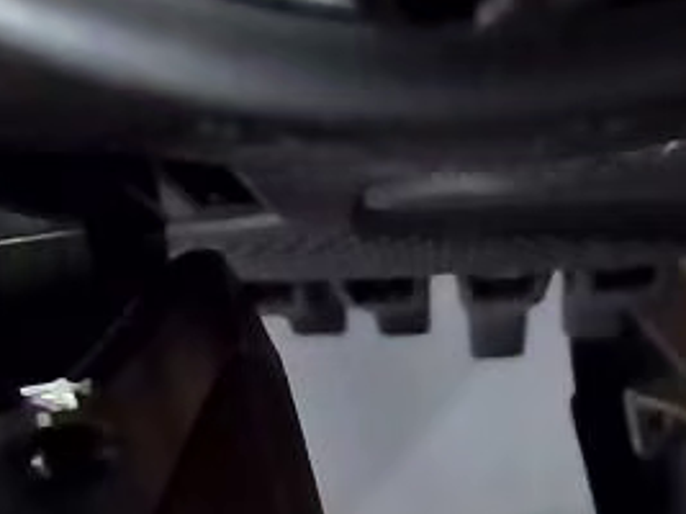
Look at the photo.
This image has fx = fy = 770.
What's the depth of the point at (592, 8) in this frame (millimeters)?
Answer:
Somewhere near 61 millimeters.
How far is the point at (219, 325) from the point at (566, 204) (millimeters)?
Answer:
My estimate is 33 millimeters.
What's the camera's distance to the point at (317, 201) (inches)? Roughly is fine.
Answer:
3 inches or so.
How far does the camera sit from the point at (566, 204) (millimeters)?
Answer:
About 73 millimeters from the camera.
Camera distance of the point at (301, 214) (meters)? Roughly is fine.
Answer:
Maybe 0.07 meters.
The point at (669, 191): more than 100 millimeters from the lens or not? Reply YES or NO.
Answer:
NO
